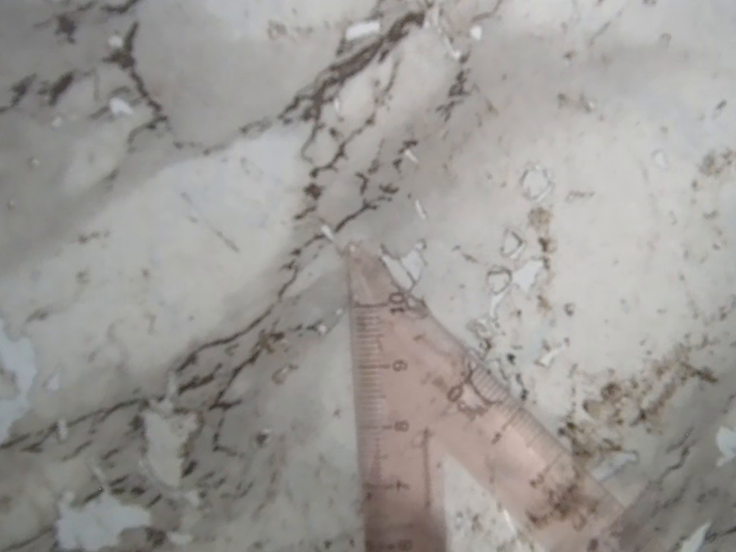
Camera distance of the spot at <260, 262>? 9.1cm
Camera distance of the spot at <265, 462>? 9.1cm
Camera distance of the spot at <627, 264>? 10.3cm
Camera distance of the spot at <28, 411>? 8.5cm
